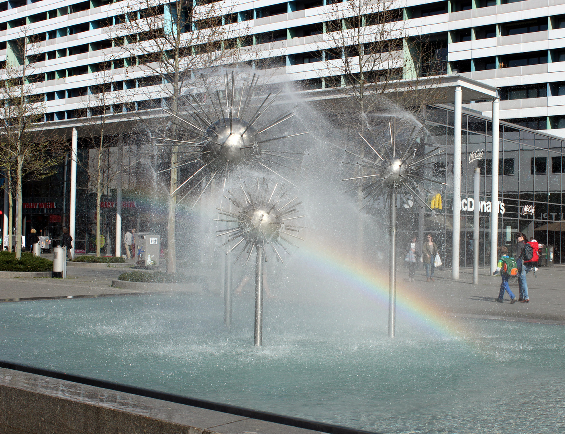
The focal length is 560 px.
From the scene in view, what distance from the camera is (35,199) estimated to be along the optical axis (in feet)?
148

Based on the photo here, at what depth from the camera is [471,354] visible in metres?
6.39

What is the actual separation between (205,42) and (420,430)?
17035mm

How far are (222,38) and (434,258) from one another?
1125cm

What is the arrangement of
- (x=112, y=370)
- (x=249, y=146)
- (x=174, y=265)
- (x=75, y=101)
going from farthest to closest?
1. (x=75, y=101)
2. (x=174, y=265)
3. (x=249, y=146)
4. (x=112, y=370)

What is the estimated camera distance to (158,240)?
24094 millimetres

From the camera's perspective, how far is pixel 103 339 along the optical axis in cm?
694

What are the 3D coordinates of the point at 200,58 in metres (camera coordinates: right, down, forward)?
(-2.70, -5.20, 18.53)

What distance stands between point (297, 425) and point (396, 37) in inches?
808

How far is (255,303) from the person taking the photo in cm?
602

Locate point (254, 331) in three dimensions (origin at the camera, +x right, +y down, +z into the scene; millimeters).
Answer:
(-304, 1258, 6180)

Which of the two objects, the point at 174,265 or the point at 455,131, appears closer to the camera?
the point at 174,265

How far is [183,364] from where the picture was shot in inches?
218

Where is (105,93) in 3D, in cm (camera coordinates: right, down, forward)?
(-1033, -719, 3291)

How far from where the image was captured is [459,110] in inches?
979

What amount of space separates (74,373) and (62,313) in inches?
193

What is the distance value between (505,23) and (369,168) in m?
49.2

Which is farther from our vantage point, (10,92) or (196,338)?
(10,92)

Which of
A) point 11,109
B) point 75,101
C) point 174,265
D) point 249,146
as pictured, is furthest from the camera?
point 75,101

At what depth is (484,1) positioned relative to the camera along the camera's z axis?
166 feet

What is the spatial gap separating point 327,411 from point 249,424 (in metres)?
0.95

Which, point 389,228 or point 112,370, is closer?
point 112,370

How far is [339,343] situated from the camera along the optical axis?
6.91m
